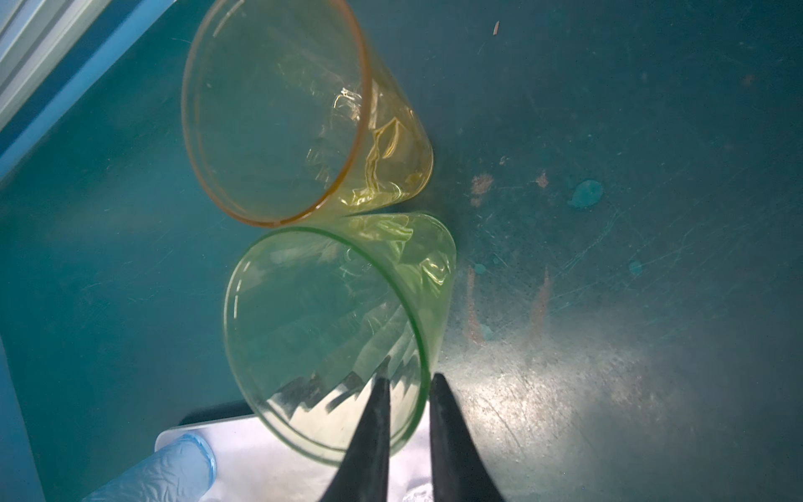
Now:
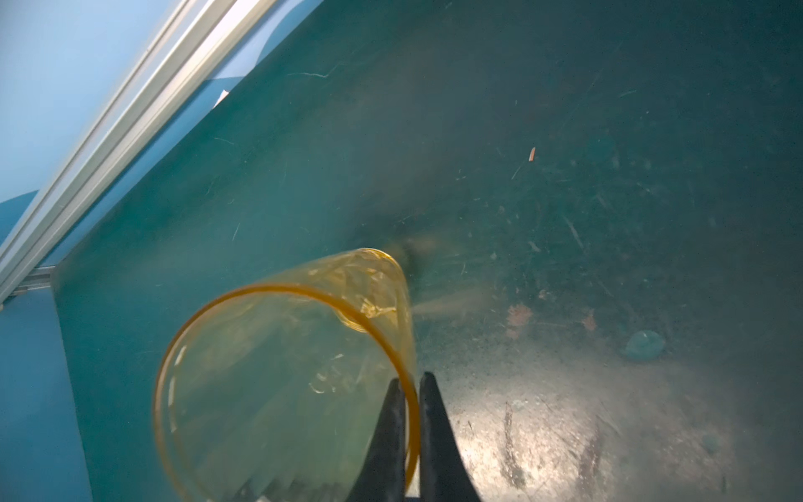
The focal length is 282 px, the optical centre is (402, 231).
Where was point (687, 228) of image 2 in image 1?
[624, 84]
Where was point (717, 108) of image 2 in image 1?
out of view
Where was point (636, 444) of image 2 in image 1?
[578, 284]
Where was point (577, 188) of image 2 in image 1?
[534, 57]
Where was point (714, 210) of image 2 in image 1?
[645, 66]
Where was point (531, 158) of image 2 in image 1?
[495, 32]
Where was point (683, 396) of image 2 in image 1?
[616, 234]
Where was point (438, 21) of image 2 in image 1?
out of view
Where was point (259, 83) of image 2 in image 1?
out of view
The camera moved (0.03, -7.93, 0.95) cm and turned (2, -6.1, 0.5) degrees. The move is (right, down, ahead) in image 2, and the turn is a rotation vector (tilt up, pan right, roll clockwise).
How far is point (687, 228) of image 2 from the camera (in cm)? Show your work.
In image 1: (624, 84)
Lens distortion: small, but non-square pixels can throw off triangulation
Depth: about 15.3 cm
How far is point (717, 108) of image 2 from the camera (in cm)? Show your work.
In image 1: out of view, so can't triangulate
Depth: about 14.6 cm
